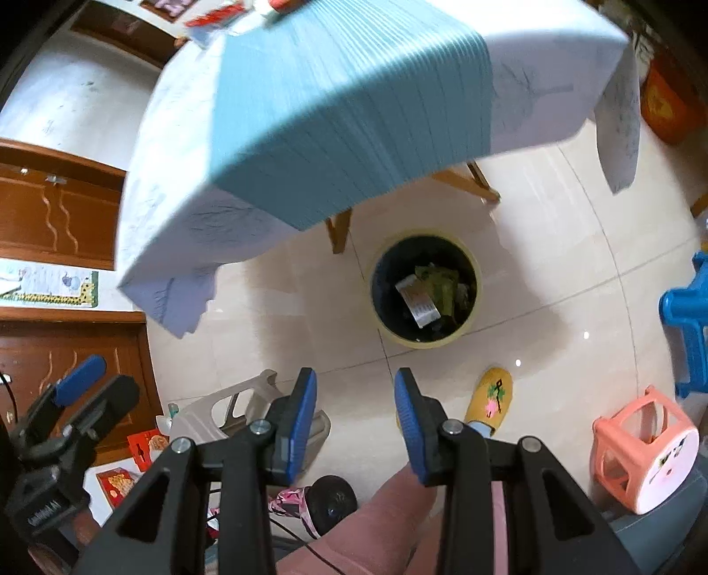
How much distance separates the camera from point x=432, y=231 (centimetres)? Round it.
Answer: It's roughly 51 cm from the lens.
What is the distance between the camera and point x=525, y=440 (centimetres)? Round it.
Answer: About 6 cm from the camera.
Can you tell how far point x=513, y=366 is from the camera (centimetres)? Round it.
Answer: The camera is 64 cm from point x=513, y=366.
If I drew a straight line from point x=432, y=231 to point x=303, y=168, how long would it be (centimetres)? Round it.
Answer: Around 37 cm, point to point.
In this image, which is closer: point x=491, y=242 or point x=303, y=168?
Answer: Point x=303, y=168 is nearer the lens.
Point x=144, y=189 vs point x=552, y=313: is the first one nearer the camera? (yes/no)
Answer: yes
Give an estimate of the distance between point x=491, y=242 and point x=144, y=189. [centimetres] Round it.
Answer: Best guess: 78 cm.
